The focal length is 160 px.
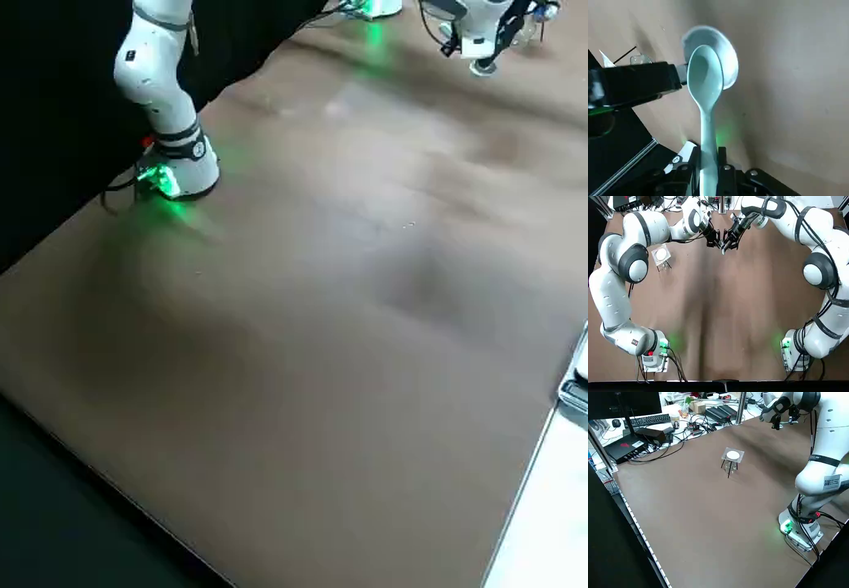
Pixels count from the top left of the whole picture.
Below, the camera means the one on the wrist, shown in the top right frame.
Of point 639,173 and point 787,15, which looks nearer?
point 787,15

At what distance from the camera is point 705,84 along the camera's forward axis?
0.485ft

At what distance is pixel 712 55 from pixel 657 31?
395 millimetres

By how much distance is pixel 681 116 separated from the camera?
2.187 feet

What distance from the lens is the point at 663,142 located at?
3.407ft

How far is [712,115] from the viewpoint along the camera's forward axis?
146mm

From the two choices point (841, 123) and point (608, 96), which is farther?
point (841, 123)

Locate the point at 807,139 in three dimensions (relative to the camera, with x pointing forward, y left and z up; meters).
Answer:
(0.365, -0.206, -0.094)

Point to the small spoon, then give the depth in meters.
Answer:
(706, 101), 0.146 meters

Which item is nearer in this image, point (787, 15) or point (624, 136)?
point (787, 15)

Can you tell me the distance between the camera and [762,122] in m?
0.425

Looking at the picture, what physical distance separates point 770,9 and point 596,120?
285mm

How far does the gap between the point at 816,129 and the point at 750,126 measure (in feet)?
0.569

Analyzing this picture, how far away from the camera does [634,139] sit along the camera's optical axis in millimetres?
1127

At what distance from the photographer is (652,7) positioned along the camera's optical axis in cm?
41.8

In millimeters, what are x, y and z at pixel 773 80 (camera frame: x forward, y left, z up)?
(333, -115, 38)

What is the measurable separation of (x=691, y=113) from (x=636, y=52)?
32.0cm

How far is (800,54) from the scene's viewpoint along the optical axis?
269 millimetres
